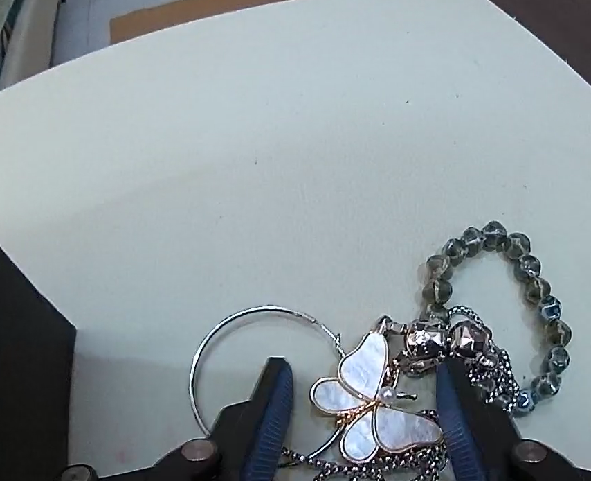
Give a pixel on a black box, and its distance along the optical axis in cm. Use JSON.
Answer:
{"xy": [6, 387], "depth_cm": 8.5}

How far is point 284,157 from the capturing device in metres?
0.172

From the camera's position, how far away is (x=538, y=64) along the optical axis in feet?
0.711

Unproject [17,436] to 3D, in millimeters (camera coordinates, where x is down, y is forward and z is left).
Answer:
(48, 85, 74)

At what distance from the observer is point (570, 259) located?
146mm

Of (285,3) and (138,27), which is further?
(138,27)

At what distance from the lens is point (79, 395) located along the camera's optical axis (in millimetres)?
120

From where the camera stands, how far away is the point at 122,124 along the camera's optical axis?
18.5 centimetres

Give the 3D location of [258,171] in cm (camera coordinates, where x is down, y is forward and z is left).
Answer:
(-2.7, 16.8, 1.5)

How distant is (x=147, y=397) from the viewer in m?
0.121

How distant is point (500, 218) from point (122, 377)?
0.151m

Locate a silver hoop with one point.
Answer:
(248,318)

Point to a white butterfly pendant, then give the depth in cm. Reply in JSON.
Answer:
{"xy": [376, 405], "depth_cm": 11.7}

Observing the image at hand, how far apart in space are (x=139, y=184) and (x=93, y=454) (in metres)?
0.103

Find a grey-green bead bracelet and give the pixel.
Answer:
[532,290]

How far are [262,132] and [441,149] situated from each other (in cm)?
7.8

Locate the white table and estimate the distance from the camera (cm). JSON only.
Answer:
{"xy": [290, 165], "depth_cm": 17.0}

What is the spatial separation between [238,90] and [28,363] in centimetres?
15.0

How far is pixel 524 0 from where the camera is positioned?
22.12 inches

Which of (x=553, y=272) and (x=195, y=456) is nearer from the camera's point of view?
(x=195, y=456)

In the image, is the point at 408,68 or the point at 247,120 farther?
the point at 408,68

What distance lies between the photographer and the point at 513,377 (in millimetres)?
121
